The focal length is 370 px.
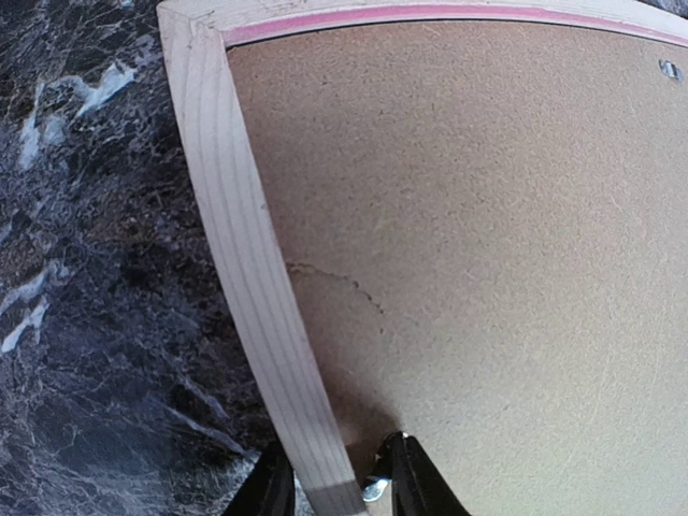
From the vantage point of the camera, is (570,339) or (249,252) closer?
(249,252)

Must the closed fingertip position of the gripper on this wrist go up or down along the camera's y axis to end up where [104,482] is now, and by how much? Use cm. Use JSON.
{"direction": "down", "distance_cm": 1.9}

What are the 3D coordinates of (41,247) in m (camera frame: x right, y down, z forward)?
(-0.083, -0.003, 0.082)

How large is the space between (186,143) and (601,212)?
0.430 ft

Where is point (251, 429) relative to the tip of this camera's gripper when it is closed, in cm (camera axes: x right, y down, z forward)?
(-2.7, -0.4, 0.6)

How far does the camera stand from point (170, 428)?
0.094 meters

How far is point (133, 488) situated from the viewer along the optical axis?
92 millimetres

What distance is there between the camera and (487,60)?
3.73 inches

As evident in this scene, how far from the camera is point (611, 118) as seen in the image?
10.4 cm

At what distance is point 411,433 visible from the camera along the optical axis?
0.329 feet

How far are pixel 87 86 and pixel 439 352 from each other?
0.413ft

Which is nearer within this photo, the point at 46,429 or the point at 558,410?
the point at 46,429

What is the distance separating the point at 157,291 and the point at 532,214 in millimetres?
110

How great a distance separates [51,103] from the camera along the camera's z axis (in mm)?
78

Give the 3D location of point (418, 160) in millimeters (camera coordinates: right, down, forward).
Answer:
(22, -26, 94)

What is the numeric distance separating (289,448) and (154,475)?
5.0 cm

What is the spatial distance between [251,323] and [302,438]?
3.3 centimetres

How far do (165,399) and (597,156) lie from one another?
160 millimetres

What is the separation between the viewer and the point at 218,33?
0.248ft

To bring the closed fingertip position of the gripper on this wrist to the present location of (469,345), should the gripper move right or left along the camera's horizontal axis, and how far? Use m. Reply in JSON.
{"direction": "right", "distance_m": 0.037}

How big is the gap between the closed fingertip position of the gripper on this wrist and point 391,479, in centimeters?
2.0

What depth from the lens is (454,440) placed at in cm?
10.3

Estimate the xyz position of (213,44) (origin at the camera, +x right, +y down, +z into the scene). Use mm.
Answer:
(-29, -52, 76)

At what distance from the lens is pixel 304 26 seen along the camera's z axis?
0.277 ft
